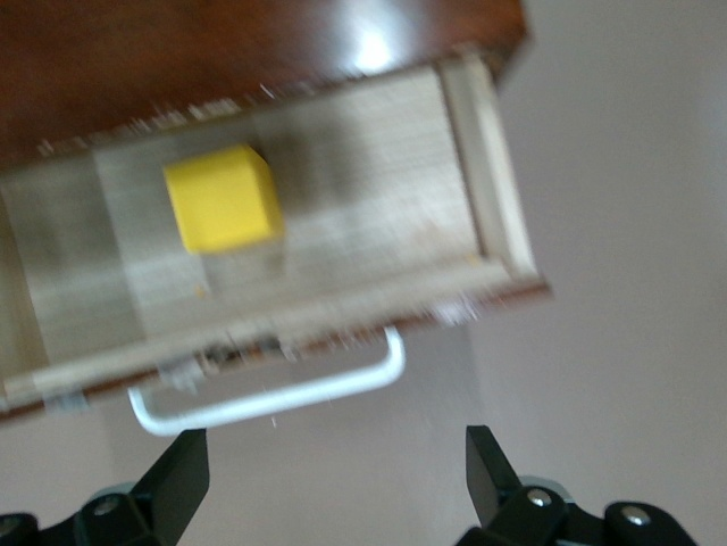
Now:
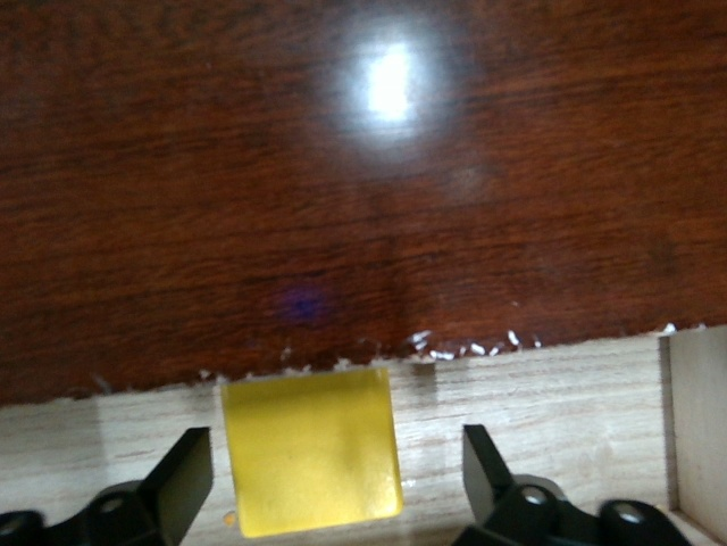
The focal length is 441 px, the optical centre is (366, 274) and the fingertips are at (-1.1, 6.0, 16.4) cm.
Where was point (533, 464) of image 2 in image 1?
[383, 239]
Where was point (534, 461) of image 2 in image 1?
[383, 237]
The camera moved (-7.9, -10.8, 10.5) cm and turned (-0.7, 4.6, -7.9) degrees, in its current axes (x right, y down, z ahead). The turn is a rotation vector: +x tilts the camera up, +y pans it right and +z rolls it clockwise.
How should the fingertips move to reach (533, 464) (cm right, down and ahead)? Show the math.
In image 1: (383, 239)
Lens distortion: small
Without the rotation = (383, 239) rotated by (0.7, -4.6, 7.9) degrees = (353, 234)
Shift in y = 234 - 464 = -230 px
Pixels from centre = 234 - 274 = -40 px
Depth = (focal length * move down - pixels from centre * move ahead) / shift = (441 * (-10.8) - (-40) * 10.5) / (-230) = (-4762.8 - (-420)) / (-230) = -4342.8 / (-230) = 18.9 cm
Right of the camera = (x - centre x) * depth / focal length = (533 - 366) * 18.9 / 441 = 7.2 cm
Down from the camera = (y - centre y) * depth / focal length = (464 - 274) * 18.9 / 441 = 8.1 cm
From the fingertips = (right, down, depth) - fingertips = (7.2, 8.1, 18.9) - (-1.1, 6.0, 16.4) = (8.3, 2.1, 2.5) cm
Between the fingers? no
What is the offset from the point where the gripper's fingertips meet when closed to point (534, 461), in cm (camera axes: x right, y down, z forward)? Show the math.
In image 1: (383, 237)
Lens distortion: small
Without the rotation = (383, 237) rotated by (0.7, -4.6, 7.9) degrees = (353, 232)
Shift in y = 232 - 461 = -229 px
Pixels from centre = 232 - 274 = -42 px
Depth = (focal length * move down - pixels from centre * move ahead) / shift = (441 * (-10.8) - (-42) * 10.5) / (-229) = (-4762.8 - (-441)) / (-229) = -4321.8 / (-229) = 18.9 cm
Right of the camera = (x - centre x) * depth / focal length = (534 - 366) * 18.9 / 441 = 7.2 cm
Down from the camera = (y - centre y) * depth / focal length = (461 - 274) * 18.9 / 441 = 8.0 cm
From the fingertips = (right, down, depth) - fingertips = (7.2, 8.0, 18.9) - (-1.1, 6.0, 16.4) = (8.3, 2.0, 2.5) cm
Between the fingers? no
